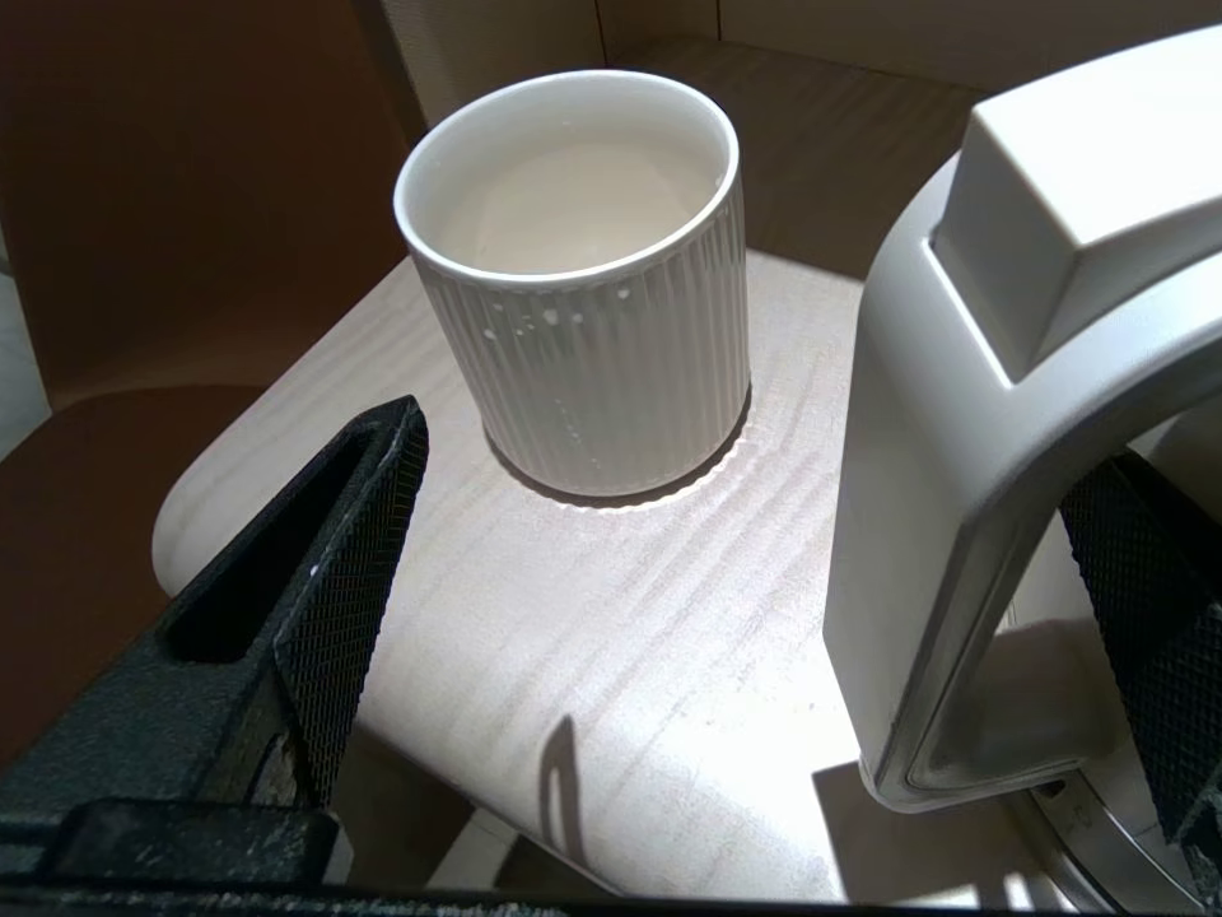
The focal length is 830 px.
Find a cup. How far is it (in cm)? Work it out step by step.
Position in the image: (570, 192)
Opposite edges: (525, 81), (690, 471)
Span in the image = √((690 - 525)² + (471 - 81)²) = 423 px
True span ≈ 13.6 cm
Depth = focal length · true span / span in the image = 830 · 13.6 / 423 = 26.7 cm
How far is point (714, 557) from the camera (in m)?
0.270
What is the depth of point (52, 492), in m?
0.691
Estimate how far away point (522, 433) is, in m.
0.261
